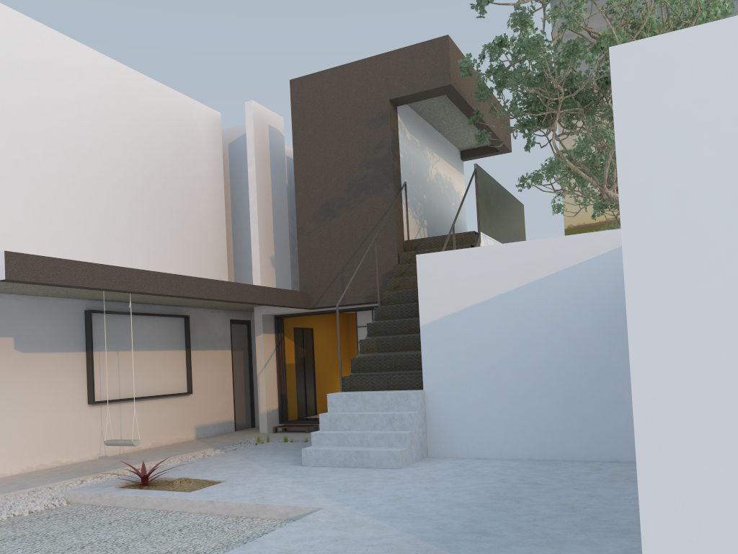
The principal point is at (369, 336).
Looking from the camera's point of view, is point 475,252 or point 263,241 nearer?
point 475,252

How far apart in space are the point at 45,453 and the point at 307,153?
584cm

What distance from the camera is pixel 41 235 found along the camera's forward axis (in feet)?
26.9

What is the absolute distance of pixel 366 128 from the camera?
9.79m

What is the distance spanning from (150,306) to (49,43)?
3788 millimetres

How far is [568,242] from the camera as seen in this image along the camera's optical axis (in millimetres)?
6379

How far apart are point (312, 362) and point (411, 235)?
11.8 ft

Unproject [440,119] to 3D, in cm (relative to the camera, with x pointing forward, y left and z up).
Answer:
(1100, -124, 376)

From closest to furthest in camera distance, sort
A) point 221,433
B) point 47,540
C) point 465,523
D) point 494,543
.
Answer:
point 494,543 < point 465,523 < point 47,540 < point 221,433

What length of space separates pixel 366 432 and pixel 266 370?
4593 millimetres

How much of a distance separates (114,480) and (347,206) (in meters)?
5.39

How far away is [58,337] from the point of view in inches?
327

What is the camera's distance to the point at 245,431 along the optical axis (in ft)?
37.1

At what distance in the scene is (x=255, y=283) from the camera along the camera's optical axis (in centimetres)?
1107

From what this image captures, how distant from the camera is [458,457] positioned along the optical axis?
6.86 metres

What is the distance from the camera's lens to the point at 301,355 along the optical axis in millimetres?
12091

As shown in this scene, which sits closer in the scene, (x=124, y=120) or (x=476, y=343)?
(x=476, y=343)

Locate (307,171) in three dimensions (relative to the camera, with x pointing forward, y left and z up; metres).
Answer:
(10.25, 0.99, 2.67)

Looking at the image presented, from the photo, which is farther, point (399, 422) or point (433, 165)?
point (433, 165)

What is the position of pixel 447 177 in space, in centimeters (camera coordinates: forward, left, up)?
(1194, -148, 300)

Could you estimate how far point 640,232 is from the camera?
7.79 ft

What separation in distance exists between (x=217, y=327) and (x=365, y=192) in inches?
142

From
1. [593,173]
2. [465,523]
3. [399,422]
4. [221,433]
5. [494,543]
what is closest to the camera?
[494,543]
